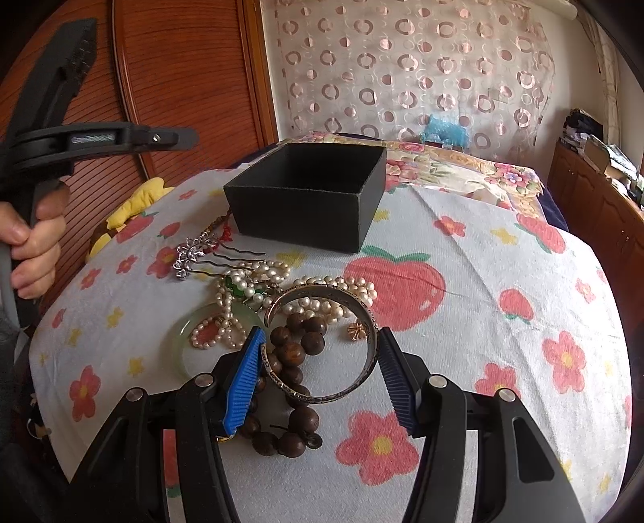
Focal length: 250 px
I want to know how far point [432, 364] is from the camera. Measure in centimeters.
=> 13.1
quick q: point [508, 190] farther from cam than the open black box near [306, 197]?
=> Yes
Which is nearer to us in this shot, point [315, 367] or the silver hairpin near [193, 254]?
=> point [315, 367]
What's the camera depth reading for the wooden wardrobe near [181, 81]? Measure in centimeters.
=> 64.7
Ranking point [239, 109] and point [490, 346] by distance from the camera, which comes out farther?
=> point [239, 109]
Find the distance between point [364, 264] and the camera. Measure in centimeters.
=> 19.7
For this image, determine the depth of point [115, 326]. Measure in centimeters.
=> 17.0
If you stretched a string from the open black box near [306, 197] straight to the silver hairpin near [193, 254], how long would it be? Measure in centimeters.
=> 13.6
